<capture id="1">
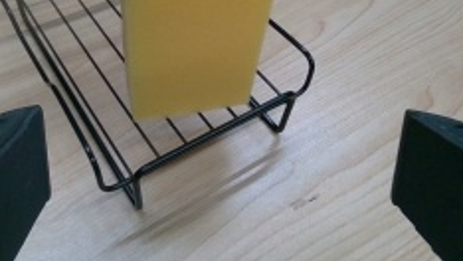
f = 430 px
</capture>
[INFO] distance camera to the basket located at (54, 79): 29.5 cm
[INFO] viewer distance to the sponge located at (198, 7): 18.9 cm
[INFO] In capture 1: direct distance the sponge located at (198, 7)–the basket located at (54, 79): 15.6 cm
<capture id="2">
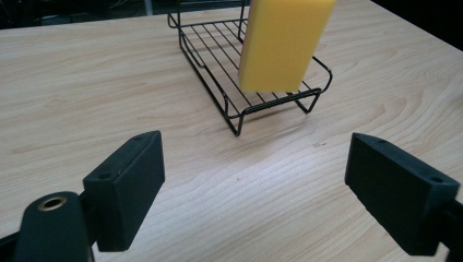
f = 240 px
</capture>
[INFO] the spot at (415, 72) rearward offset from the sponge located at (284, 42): 19.0 cm
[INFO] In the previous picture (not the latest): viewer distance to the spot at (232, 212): 25.7 cm
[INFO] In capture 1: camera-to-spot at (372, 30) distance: 36.9 cm
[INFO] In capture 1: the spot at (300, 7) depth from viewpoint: 37.7 cm
